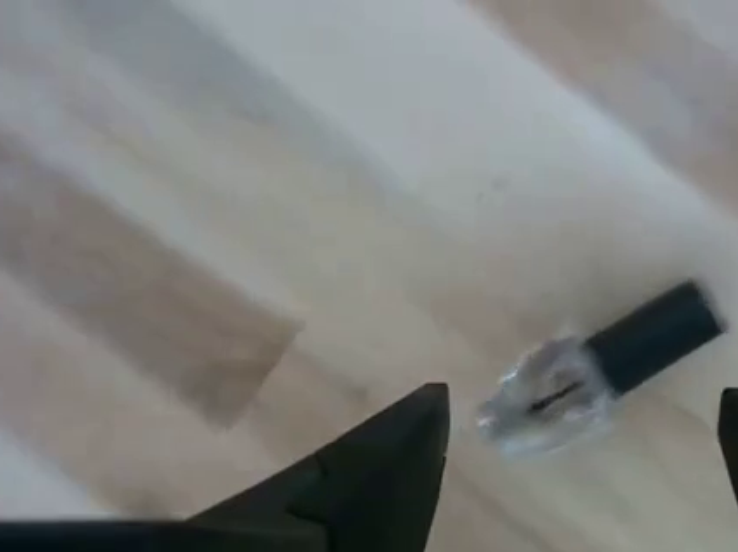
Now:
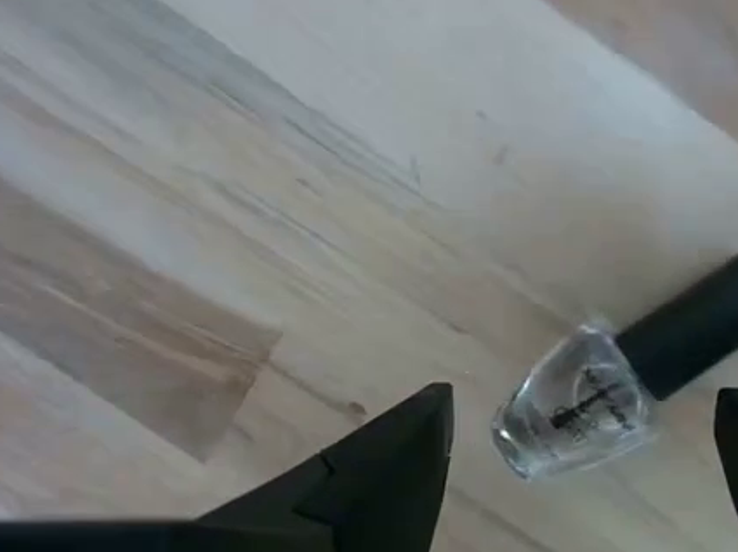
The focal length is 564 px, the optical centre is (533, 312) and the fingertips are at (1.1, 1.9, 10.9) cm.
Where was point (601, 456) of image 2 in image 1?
[566, 441]
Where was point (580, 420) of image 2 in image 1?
[550, 411]
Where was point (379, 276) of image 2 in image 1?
[388, 280]
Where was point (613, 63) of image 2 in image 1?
[593, 115]
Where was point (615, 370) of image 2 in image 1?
[581, 370]
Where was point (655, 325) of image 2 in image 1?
[616, 334]
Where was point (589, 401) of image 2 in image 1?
[558, 396]
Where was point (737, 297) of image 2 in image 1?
[682, 316]
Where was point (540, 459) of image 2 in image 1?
[514, 443]
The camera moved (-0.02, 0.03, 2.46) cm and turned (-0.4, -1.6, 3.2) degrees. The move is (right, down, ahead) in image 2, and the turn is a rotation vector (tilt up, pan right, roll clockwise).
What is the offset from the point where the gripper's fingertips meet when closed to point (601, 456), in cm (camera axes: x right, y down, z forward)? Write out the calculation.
Match in image 1: (566, 441)
Lens distortion: small
With the camera's turn undone = (566, 441) rotated by (0.4, 1.6, -3.2) degrees = (589, 435)
Disparity in y = 435 - 456 = -21 px
Pixels from centre = 435 - 312 = 123 px
Depth = (focal length * move down - pixels from centre * move ahead) / disparity = (564 * 0.03 - 123 * 2.46) / (-21) = (16.92 - 302.58) / (-21) = -285.66 / (-21) = 13.6 cm
Right of the camera = (x - centre x) * depth / focal length = (601 - 533) * 13.6 / 564 = 1.6 cm
Down from the camera = (y - centre y) * depth / focal length = (456 - 312) * 13.6 / 564 = 3.5 cm
Offset = (right, down, depth) - fingertips = (1.6, 3.5, 13.6) - (1.1, 1.9, 10.9) = (0.5, 1.6, 2.7) cm
Between the fingers? no
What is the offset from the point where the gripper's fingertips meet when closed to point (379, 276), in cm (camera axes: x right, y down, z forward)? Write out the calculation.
Match in image 1: (388, 280)
Lens distortion: small
With the camera's turn undone = (388, 280) rotated by (0.4, 1.6, -3.2) degrees = (403, 284)
Disparity in x = 403 - 379 = 24 px
Pixels from centre = 403 - 533 = -130 px
Depth = (focal length * move right - pixels from centre * move ahead) / disparity = (564 * (-0.02) - (-130) * 2.46) / 24 = (-11.28 - (-319.8)) / 24 = 308.52 / 24 = 12.9 cm
Right of the camera = (x - centre x) * depth / focal length = (379 - 533) * 12.9 / 564 = -3.5 cm
Down from the camera = (y - centre y) * depth / focal length = (276 - 312) * 12.9 / 564 = -0.8 cm
Offset = (right, down, depth) - fingertips = (-3.5, -0.8, 12.9) - (1.1, 1.9, 10.9) = (-4.6, -2.7, 2.0) cm
Between the fingers? no
